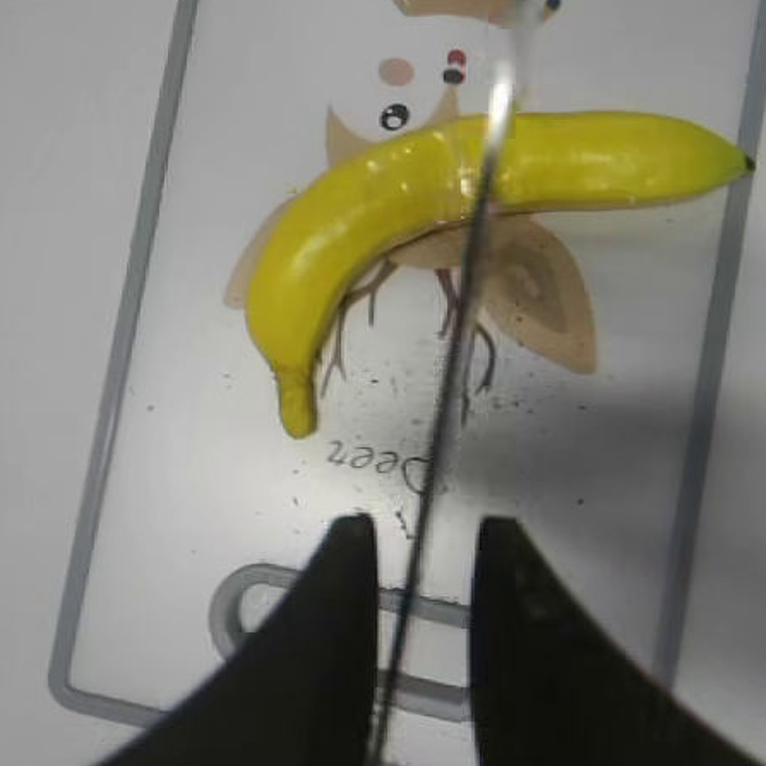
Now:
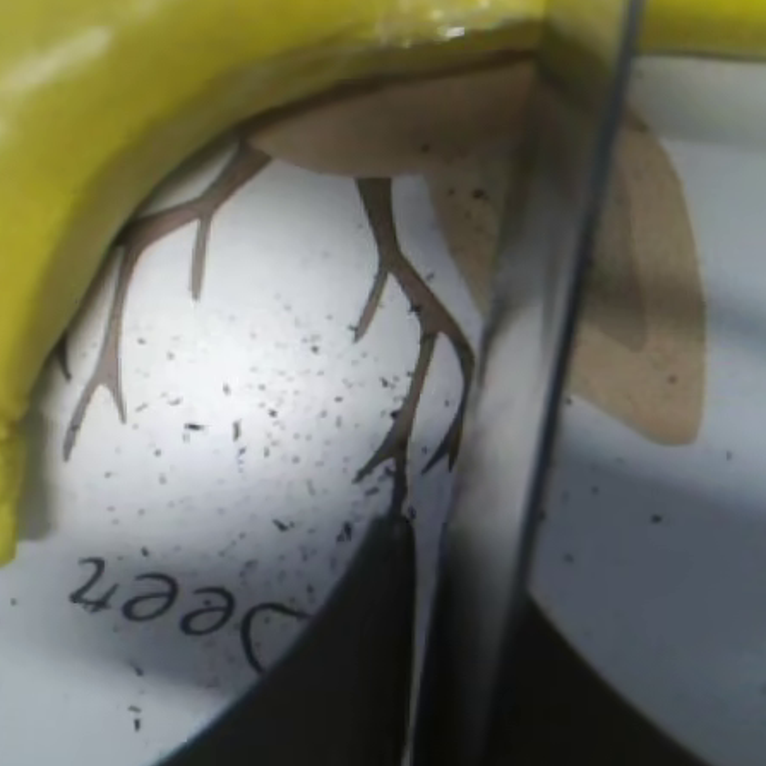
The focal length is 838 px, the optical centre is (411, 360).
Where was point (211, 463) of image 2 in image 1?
[383, 396]
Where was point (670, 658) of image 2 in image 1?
[596, 473]
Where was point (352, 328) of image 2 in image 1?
[438, 333]
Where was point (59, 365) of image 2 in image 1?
[317, 358]
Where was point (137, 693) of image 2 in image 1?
[359, 500]
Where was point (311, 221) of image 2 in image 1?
[417, 290]
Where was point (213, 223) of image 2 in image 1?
[376, 294]
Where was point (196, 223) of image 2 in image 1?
[369, 294]
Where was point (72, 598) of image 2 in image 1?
[329, 460]
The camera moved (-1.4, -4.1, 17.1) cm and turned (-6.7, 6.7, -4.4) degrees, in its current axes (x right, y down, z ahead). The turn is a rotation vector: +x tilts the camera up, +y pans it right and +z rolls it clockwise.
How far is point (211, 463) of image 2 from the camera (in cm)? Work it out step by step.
In image 1: (383, 396)
Lens distortion: small
With the camera's turn undone = (383, 396) rotated by (6.7, -6.7, 4.4) degrees = (285, 292)
Disparity in y = 292 - 463 = -171 px
Pixels from centre = 292 - 360 = -68 px
Depth = (focal length * move down - pixels from centre * move ahead) / disparity = (838 * (-4.1) - (-68) * 17.1) / (-171) = (-3435.8 - (-1162.8)) / (-171) = -2273 / (-171) = 13.3 cm
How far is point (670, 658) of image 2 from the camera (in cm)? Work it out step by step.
In image 1: (596, 473)
Lens distortion: small
With the camera's turn undone = (596, 473) rotated by (6.7, -6.7, 4.4) degrees = (489, 383)
Disparity in y = 383 - 658 = -275 px
Pixels from centre = 383 - 360 = 23 px
Depth = (focal length * move down - pixels from centre * move ahead) / disparity = (838 * (-4.1) - 23 * 17.1) / (-275) = (-3435.8 - 393.3) / (-275) = -3829.1 / (-275) = 13.9 cm
